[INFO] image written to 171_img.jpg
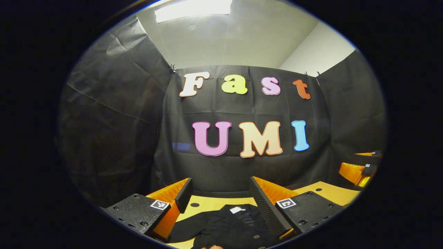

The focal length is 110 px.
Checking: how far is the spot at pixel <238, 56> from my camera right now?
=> 174.2 cm
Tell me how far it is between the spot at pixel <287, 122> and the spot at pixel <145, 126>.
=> 108.9 cm
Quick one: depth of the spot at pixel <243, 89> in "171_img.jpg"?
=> 88.7 cm
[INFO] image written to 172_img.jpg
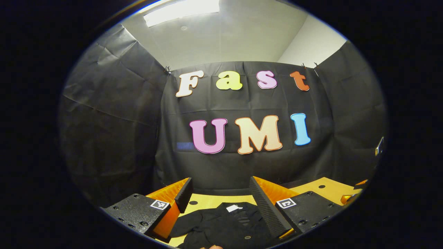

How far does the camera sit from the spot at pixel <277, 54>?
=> 147.5 cm
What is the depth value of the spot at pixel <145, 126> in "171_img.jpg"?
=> 67.3 cm
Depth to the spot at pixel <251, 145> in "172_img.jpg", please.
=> 74.4 cm
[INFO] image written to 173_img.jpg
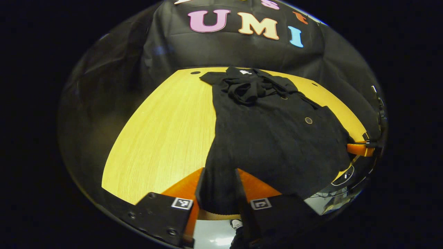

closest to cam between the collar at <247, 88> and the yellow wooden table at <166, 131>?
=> the yellow wooden table
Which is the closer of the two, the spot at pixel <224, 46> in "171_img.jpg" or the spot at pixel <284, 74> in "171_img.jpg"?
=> the spot at pixel <284, 74> in "171_img.jpg"
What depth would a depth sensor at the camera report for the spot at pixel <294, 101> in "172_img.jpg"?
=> 72.8 cm
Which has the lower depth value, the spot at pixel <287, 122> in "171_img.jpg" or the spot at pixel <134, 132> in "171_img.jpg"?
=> the spot at pixel <134, 132> in "171_img.jpg"
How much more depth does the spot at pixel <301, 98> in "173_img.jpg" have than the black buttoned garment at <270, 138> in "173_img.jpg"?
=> 9.7 cm
